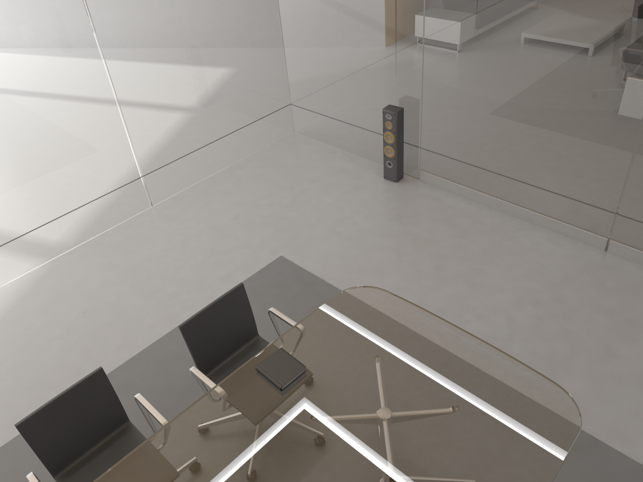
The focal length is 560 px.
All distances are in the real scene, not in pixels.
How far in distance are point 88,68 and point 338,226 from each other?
7.66 ft

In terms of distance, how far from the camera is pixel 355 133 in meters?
5.51

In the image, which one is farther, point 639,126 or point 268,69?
point 268,69

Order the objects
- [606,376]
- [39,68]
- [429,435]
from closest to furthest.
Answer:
[429,435]
[606,376]
[39,68]

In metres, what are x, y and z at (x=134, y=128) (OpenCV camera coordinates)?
(-1.61, -0.96, 4.79)

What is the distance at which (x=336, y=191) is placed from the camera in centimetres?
517

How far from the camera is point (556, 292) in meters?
3.90

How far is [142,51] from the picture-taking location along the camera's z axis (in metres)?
4.58

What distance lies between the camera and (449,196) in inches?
195

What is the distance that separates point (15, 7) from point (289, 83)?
8.85 ft

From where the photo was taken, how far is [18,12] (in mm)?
3829

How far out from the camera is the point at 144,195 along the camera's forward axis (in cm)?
512

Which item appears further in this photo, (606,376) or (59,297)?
(59,297)

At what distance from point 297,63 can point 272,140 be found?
0.87 meters

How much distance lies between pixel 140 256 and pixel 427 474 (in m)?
3.22

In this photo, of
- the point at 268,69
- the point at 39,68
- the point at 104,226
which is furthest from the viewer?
the point at 268,69

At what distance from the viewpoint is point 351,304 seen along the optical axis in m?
2.94

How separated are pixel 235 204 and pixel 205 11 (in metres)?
1.70

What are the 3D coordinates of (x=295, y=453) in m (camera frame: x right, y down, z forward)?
(-0.11, 0.87, 2.28)

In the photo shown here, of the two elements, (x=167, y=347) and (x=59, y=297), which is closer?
(x=167, y=347)

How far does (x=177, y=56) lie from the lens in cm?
483

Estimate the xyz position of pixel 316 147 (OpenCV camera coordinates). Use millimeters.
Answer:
(-50, -984, 5879)

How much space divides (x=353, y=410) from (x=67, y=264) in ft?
10.5
